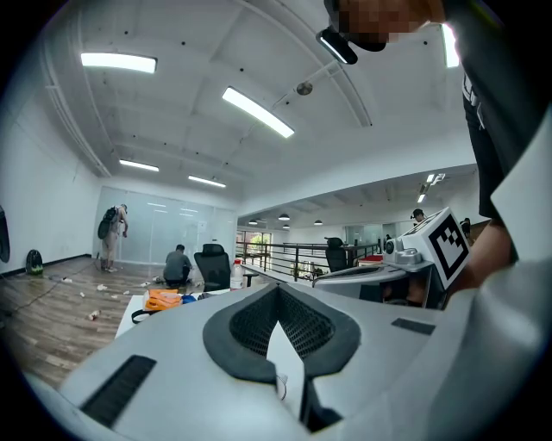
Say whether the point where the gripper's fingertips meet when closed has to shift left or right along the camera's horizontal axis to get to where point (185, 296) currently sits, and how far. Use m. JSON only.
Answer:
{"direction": "left", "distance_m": 0.459}

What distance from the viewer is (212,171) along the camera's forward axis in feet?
15.261

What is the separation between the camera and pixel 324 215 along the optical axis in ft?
19.002

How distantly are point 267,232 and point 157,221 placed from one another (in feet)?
14.236

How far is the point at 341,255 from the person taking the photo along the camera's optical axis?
1.691m

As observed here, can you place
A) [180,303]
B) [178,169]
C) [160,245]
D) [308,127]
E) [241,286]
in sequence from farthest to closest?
[178,169] → [160,245] → [308,127] → [241,286] → [180,303]

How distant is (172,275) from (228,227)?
345.9 centimetres

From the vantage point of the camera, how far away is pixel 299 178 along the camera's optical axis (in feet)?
11.063

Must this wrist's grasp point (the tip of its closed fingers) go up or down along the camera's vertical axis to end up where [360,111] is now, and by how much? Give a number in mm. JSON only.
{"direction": "up", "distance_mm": 2153}

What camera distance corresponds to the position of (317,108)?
2150 millimetres

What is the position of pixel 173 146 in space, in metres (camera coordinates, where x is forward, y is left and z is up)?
(3.254, 3.387, 2.440)

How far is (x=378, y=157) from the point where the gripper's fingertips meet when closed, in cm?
293.0

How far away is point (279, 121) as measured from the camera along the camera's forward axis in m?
1.716

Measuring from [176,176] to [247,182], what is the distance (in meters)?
2.918

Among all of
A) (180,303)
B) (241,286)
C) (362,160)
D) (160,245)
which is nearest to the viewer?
(180,303)

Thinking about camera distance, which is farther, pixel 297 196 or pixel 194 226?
pixel 194 226

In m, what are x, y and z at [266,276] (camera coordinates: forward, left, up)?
(3.758, 0.339, -1.701)

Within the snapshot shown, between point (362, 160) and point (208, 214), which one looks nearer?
point (362, 160)

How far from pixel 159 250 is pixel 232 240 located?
2.874 metres

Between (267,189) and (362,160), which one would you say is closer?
(362,160)

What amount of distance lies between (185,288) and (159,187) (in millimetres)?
3845

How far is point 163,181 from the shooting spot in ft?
12.461

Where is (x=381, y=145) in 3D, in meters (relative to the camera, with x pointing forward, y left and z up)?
(1.890, -2.005, 1.464)

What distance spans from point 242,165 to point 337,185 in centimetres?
347.8

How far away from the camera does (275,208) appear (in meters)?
4.150

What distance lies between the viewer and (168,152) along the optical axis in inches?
125.48

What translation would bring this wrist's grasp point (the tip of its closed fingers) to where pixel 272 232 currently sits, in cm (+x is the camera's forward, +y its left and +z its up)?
(566.1, 19.8, -44.4)
